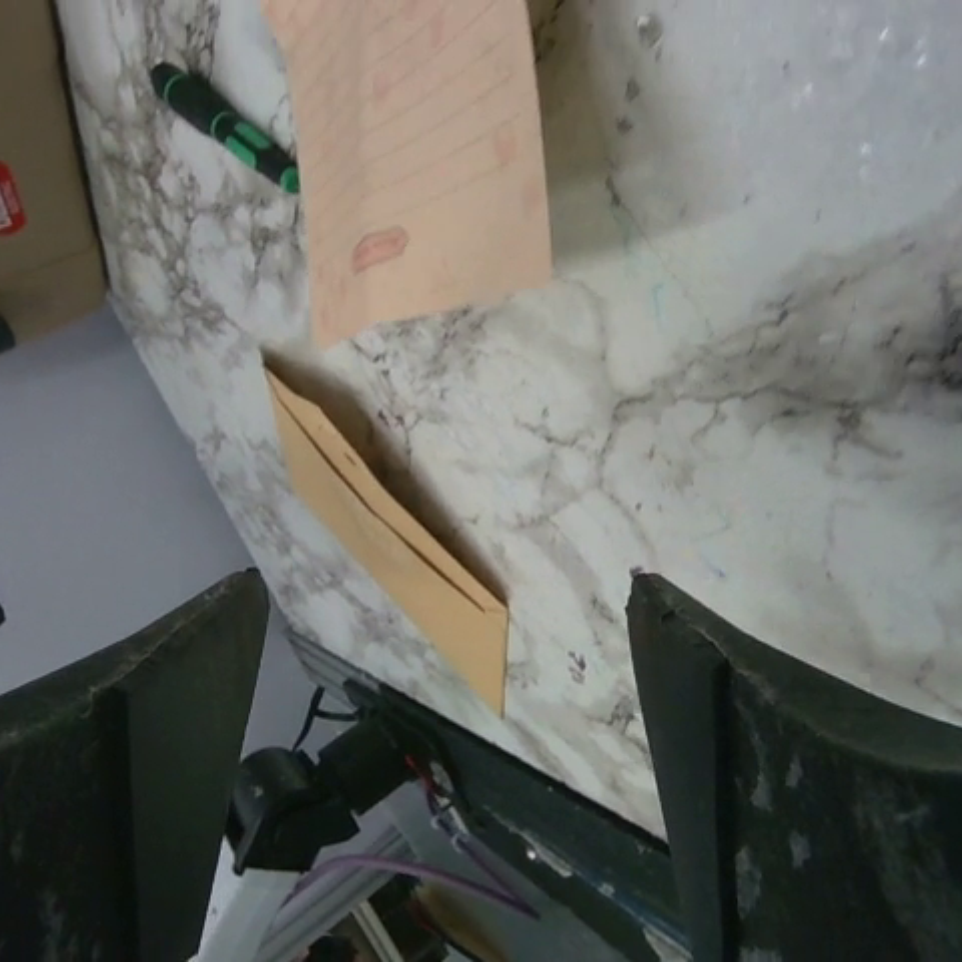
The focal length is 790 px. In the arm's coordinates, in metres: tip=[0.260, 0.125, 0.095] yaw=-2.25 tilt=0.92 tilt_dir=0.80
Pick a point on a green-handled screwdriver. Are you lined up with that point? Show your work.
Green-handled screwdriver: at (181, 89)
Where the gripper would land, going straight down: (732, 410)
Gap right in the image ≈ -0.272 m
Gap up in the image ≈ 0.007 m
Image right, in the arm's axes = (cos(yaw), sin(yaw)) = (cos(-2.25), sin(-2.25)) = (-0.628, -0.778)
Image up, in the arm's axes = (-sin(yaw), cos(yaw)) = (0.778, -0.628)
Move = gap right * image right + gap up * image up = -0.272 * (-0.628, -0.778) + 0.007 * (0.778, -0.628) = (0.176, 0.207) m
New position = tip + move = (0.260, 0.125) + (0.176, 0.207) = (0.436, 0.332) m
Length of the move = sqrt(0.176^2 + 0.207^2) = 0.272 m
Lined up (within 0.02 m)? 0.272 >= 0.02, so no
